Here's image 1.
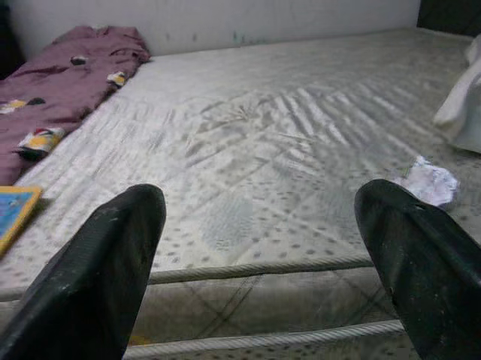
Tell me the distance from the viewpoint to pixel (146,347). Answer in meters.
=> about 0.300 m
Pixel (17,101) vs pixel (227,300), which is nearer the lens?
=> pixel (227,300)
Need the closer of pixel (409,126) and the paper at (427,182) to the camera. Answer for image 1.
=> the paper at (427,182)
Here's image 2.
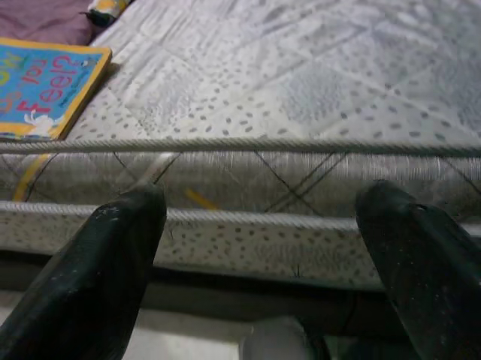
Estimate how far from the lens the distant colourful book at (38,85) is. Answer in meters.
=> about 0.368 m
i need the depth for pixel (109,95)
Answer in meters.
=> about 0.372 m
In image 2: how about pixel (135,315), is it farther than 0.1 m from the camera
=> no
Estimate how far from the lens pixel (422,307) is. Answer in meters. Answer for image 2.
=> about 0.066 m
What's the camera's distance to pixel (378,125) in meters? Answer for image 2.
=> about 0.257 m
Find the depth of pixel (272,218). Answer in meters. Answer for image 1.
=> about 0.358 m
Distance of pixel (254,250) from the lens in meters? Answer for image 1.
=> about 0.321 m
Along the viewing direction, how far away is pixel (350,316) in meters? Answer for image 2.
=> about 0.428 m
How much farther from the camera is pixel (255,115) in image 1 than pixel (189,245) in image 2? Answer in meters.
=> 0.299 m
